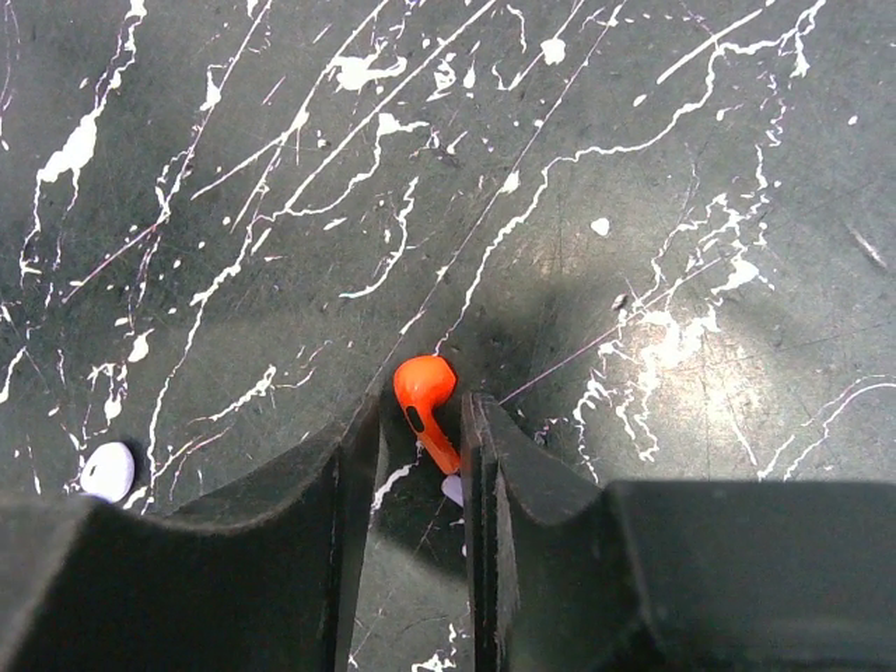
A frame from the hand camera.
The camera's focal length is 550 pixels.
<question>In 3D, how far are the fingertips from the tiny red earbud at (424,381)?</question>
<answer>0.6 centimeters.</answer>
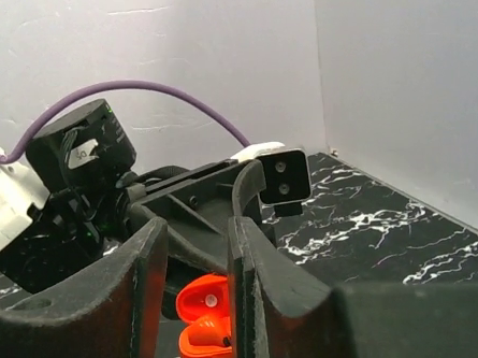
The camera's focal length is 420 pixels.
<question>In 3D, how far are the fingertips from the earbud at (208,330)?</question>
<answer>5.9 centimeters.</answer>
